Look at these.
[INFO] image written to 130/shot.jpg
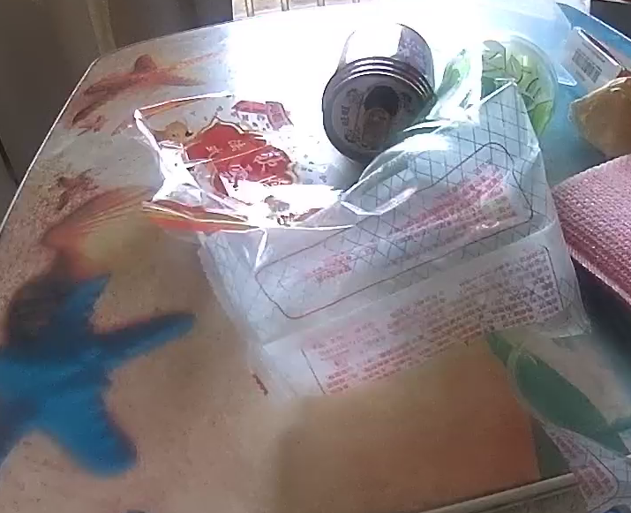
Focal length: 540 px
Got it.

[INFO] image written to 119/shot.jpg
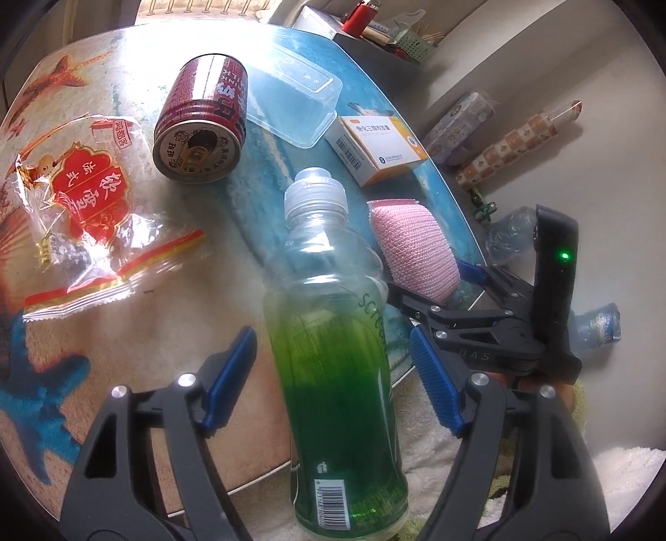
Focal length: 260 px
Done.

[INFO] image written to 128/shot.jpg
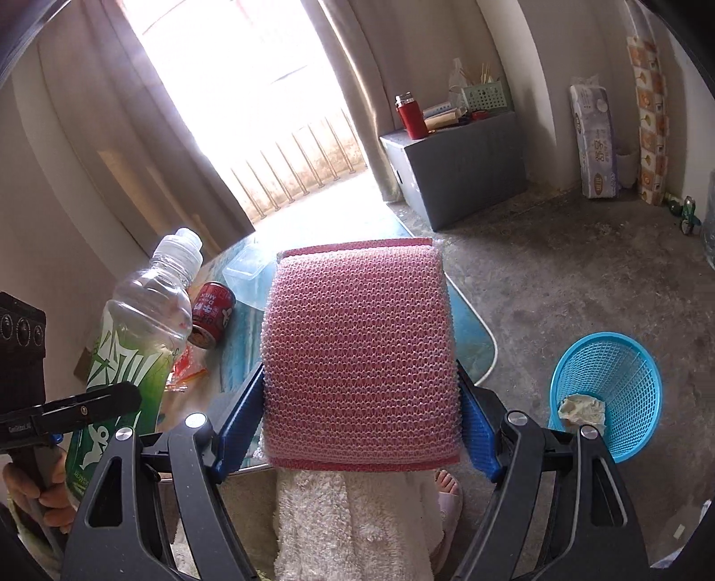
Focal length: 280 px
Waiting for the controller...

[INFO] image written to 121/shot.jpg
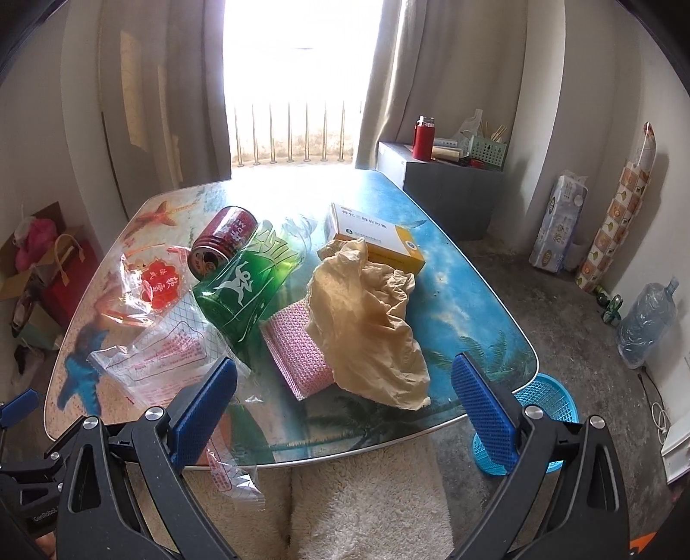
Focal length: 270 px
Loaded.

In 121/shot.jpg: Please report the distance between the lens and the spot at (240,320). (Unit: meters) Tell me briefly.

Looks like 0.201 m.

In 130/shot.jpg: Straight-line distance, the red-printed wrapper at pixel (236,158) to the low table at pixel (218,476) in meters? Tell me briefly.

approx 0.196 m

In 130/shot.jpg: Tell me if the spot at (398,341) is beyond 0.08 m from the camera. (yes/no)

Yes.

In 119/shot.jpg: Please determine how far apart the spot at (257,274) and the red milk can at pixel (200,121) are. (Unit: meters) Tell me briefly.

Roughly 0.104 m.

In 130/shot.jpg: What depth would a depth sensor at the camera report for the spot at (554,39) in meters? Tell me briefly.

Depth: 0.334 m.

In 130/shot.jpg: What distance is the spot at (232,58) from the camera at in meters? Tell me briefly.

Depth: 0.497 m.

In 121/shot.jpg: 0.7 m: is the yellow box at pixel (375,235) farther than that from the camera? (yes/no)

No.

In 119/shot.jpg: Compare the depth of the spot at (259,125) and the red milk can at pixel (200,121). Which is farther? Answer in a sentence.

The spot at (259,125) is the farther one.

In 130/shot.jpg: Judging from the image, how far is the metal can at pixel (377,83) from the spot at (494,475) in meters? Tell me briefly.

About 0.206 m apart.

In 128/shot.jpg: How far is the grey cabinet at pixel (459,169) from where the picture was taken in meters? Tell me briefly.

Looks like 0.964 m.

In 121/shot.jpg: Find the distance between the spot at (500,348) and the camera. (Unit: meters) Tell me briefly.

0.248 m, roughly.

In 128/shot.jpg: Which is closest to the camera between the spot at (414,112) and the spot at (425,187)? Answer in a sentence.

The spot at (414,112) is closest.

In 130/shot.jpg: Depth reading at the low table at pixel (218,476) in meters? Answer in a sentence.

Its depth is about 0.185 m.

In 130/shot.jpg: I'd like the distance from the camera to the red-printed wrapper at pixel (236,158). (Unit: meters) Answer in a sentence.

I'd say 0.324 m.

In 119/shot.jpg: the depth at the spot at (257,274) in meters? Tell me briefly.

Close to 0.166 m.

